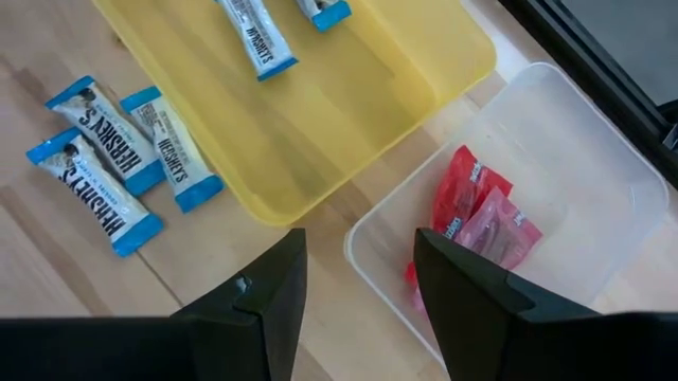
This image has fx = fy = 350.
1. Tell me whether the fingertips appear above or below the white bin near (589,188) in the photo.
The fingertips appear below the white bin near (589,188) in the photo.
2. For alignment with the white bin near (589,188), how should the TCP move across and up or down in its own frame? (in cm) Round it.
To line the gripper up with the white bin near (589,188) in its own frame, it should move 20 centimeters to the right and 4 centimeters down.
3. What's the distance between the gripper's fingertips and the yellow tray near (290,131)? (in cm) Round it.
The distance from the fingertips to the yellow tray near (290,131) is 17 centimeters.
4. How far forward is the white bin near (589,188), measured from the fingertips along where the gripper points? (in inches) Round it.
Measured along the approach axis, the fingertips are short of the white bin near (589,188) by 7 inches.
